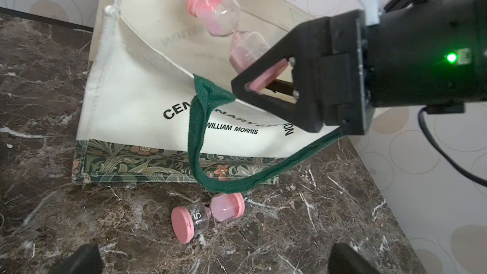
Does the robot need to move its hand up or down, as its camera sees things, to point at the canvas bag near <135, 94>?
up
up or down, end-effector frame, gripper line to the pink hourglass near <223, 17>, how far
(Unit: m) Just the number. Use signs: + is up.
+0.068
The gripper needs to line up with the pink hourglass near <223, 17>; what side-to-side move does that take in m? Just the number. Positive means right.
+0.009
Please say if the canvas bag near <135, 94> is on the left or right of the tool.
left
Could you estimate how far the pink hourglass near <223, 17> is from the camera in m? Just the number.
0.234
